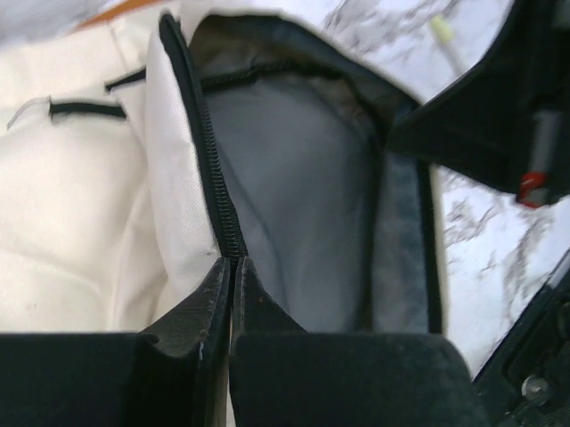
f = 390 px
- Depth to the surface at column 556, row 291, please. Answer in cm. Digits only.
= 43.0
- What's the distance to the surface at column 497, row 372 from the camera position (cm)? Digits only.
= 40.1
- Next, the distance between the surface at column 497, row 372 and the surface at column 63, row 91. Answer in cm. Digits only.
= 46.6
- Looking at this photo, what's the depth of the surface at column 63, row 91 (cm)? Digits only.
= 26.0
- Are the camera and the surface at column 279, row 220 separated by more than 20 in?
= no
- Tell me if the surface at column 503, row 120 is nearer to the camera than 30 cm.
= yes
